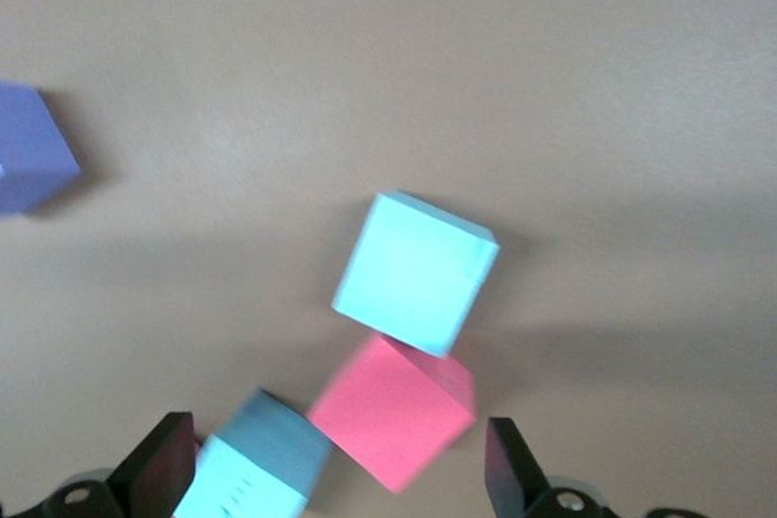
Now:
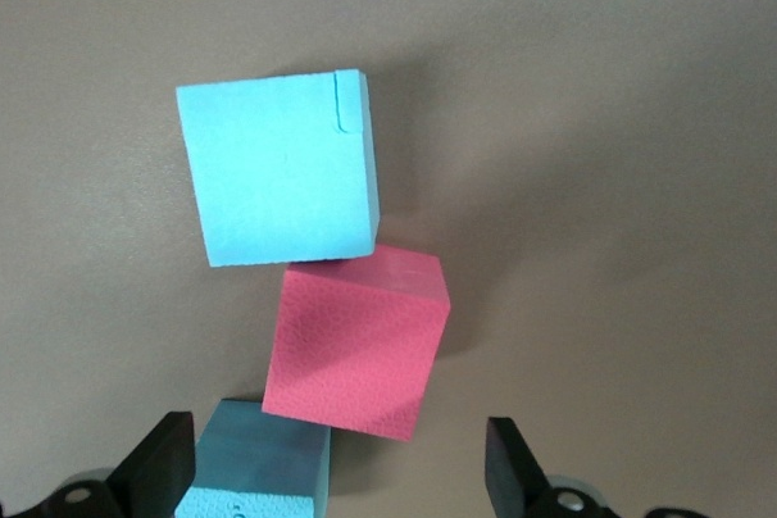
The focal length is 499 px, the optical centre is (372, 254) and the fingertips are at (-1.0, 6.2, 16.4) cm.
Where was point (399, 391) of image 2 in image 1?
[407, 455]
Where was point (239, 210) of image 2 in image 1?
[374, 285]
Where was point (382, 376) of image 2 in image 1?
[401, 437]
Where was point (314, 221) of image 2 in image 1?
[418, 318]
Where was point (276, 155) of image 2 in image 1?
[419, 267]
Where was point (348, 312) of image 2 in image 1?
[402, 383]
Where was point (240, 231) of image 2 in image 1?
[367, 298]
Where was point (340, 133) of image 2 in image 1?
[466, 277]
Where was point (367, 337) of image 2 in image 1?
[404, 404]
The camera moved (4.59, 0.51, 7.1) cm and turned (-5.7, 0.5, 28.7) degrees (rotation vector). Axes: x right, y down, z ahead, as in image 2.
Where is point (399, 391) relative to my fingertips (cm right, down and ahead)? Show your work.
Match in image 1: (407, 455)
Lens distortion: small
Without the rotation = (407, 455) rotated by (5.7, -0.5, -28.7) degrees = (479, 363)
Shift in x = 479 - 399 = 80 px
Pixels from centre = 479 - 372 = 107 px
Depth = (focal length · move right - pixels from centre · move ahead) / shift = (499 · 4.59 - 107 · 7.1) / 80 = (2290.41 - 759.7) / 80 = 1530.71 / 80 = 19.1 cm
Right of the camera = (x - centre x) · depth / focal length = (399 - 372) · 19.1 / 499 = 1.0 cm
Down from the camera = (y - centre y) · depth / focal length = (391 - 254) · 19.1 / 499 = 5.2 cm
Offset = (right, down, depth) - fingertips = (1.0, 5.2, 19.1) - (-1.0, 6.2, 16.4) = (2.0, -1.0, 2.7) cm
Would the fingertips close on that exact spot? no
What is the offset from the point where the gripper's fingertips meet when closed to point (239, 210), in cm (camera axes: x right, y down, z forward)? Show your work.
Match in image 1: (374, 285)
Lens distortion: small
Without the rotation = (374, 285) rotated by (5.7, -0.5, -28.7) degrees = (372, 234)
Shift in x = 372 - 239 = 133 px
Pixels from centre = 372 - 372 = 0 px
Depth = (focal length · move right - pixels from centre · move ahead) / shift = (499 · 4.59 - 0 · 7.1) / 133 = (2290.41 - 0) / 133 = 2290.41 / 133 = 17.2 cm
Right of the camera = (x - centre x) · depth / focal length = (239 - 372) · 17.2 / 499 = -4.6 cm
Down from the camera = (y - centre y) · depth / focal length = (210 - 254) · 17.2 / 499 = -1.5 cm
Offset = (right, down, depth) - fingertips = (-4.6, -1.5, 17.2) - (-1.0, 6.2, 16.4) = (-3.6, -7.7, 0.8) cm
Would the fingertips close on that exact spot? no
